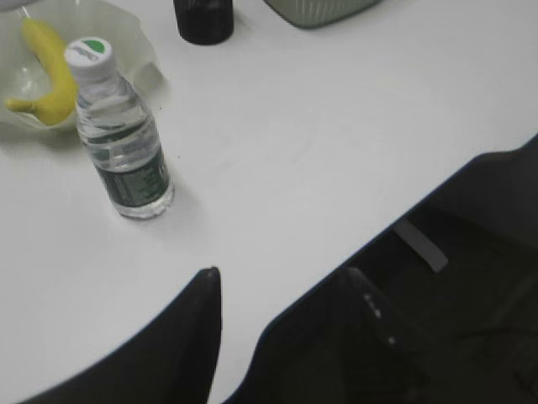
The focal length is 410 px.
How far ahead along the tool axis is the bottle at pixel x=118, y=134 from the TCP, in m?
0.200 m
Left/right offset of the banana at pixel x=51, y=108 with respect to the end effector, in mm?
219 mm left
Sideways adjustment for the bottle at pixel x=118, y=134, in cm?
11.5 cm left
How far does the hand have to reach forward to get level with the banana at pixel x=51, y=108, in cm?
30.9 cm
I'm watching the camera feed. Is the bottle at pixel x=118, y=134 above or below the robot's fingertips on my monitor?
above
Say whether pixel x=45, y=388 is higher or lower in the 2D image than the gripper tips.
lower
